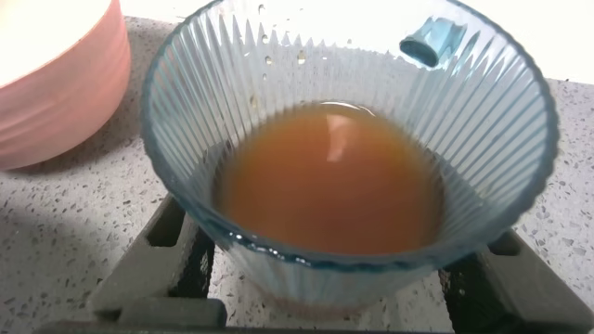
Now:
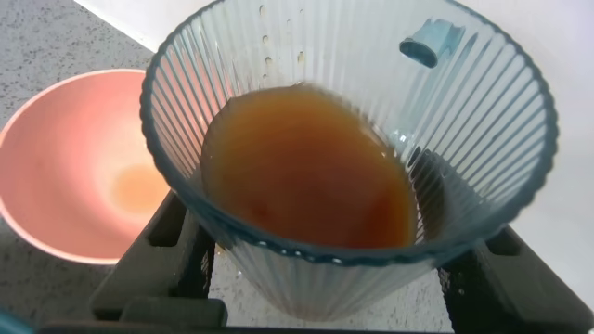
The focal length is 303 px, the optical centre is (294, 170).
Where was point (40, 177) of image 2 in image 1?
out of view
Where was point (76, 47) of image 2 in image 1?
out of view
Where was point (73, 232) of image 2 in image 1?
out of view
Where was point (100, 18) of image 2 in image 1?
out of view
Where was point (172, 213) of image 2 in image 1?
on the gripper
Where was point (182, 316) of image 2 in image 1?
on the gripper
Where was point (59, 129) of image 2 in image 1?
out of view
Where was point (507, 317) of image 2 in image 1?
on the gripper
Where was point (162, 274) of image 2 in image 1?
on the gripper
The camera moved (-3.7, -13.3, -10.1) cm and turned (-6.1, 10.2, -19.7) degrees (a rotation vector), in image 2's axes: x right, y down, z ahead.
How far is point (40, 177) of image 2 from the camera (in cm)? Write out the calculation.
Same point in image 1: out of view, so can't triangulate
Depth by eye: about 21.0 cm
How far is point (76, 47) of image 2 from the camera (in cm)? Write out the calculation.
Same point in image 1: out of view, so can't triangulate
Depth by eye: about 30.5 cm
